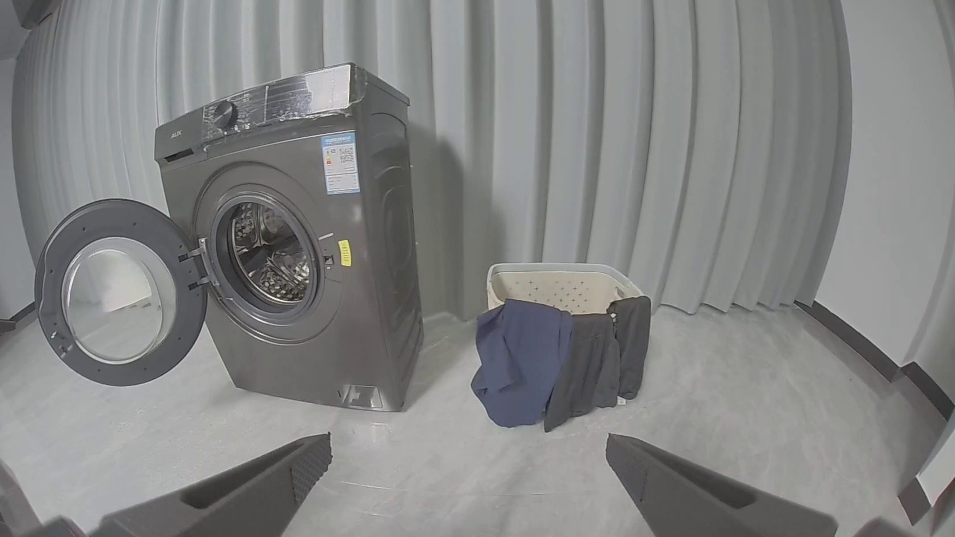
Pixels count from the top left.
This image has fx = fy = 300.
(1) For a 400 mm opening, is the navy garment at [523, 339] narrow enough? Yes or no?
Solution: yes
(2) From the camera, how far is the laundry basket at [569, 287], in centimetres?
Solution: 88.0 cm
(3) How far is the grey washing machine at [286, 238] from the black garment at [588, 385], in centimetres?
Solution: 96.1 cm
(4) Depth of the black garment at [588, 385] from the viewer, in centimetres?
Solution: 66.4 cm
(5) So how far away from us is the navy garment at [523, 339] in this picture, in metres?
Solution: 0.635 m
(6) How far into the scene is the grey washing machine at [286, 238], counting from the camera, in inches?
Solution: 33.8 in
